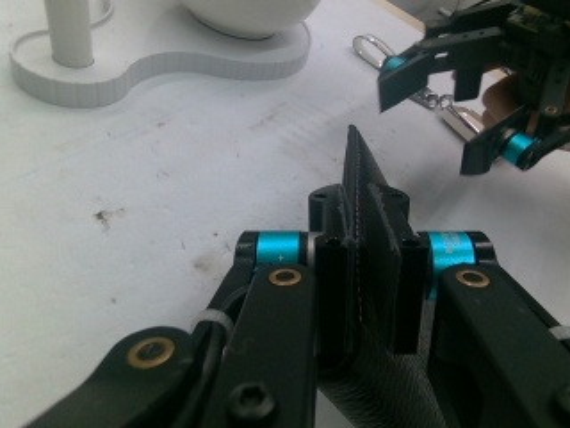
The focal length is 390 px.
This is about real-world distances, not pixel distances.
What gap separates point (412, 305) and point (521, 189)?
299mm

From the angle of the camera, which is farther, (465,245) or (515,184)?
(515,184)

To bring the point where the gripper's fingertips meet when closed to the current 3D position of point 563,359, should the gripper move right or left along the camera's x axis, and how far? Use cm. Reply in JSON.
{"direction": "right", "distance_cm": 1.8}

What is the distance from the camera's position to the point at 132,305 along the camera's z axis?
16.4 centimetres

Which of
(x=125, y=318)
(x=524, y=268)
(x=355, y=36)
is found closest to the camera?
(x=125, y=318)

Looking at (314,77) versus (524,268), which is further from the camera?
(314,77)

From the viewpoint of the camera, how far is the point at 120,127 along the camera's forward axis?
22.9cm

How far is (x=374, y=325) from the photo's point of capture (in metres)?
0.091

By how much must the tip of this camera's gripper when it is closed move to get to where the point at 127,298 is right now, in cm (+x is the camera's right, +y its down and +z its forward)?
(-8.5, 2.7, 5.3)

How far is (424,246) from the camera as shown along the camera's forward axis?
0.255 feet

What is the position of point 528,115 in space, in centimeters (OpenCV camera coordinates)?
(13.6, -5.5, 20.4)

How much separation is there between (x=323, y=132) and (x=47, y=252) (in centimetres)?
18.7

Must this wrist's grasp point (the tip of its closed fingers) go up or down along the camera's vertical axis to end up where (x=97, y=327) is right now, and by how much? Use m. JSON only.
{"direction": "down", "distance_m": 0.036}

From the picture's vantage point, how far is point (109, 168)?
0.207 m

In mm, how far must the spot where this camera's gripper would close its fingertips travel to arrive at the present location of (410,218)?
151

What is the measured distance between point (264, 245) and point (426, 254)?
36 mm

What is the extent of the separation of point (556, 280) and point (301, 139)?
0.204 m

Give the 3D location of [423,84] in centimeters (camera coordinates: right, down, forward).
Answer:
(8.7, -8.1, 23.5)

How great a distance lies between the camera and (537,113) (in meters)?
0.208

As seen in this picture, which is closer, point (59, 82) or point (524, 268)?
point (59, 82)

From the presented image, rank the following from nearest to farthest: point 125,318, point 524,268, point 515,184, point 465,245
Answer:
point 465,245, point 125,318, point 524,268, point 515,184

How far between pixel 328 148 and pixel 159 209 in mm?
126

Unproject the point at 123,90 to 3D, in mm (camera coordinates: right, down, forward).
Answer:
(-97, -75, 244)

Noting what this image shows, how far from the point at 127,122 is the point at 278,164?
91 mm

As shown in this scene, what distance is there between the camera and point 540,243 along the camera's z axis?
276 mm

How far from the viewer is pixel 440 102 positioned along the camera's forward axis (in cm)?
36.1

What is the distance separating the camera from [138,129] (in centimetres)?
23.1
